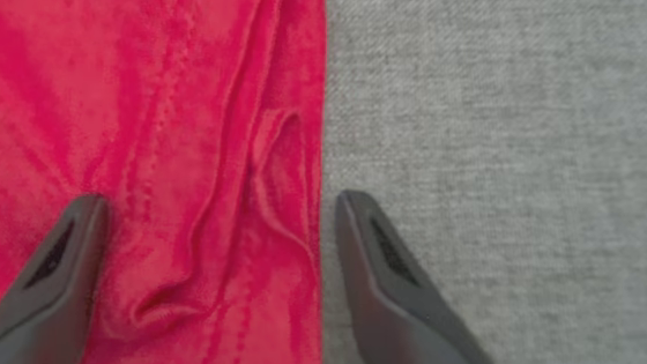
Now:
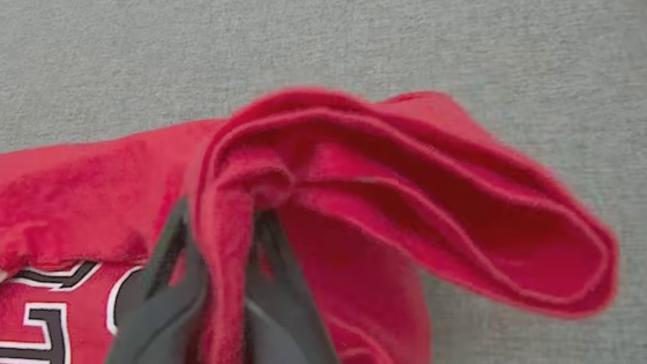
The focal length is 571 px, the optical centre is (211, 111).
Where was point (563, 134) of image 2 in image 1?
out of view
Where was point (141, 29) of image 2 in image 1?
out of view
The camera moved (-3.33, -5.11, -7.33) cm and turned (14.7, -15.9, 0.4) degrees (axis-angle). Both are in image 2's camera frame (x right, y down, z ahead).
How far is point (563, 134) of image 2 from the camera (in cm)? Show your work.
Same point in image 1: out of view, so can't triangulate
Depth ~ 19.1 cm
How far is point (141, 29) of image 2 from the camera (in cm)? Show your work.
Same point in image 1: out of view, so can't triangulate
Depth ~ 30.6 cm
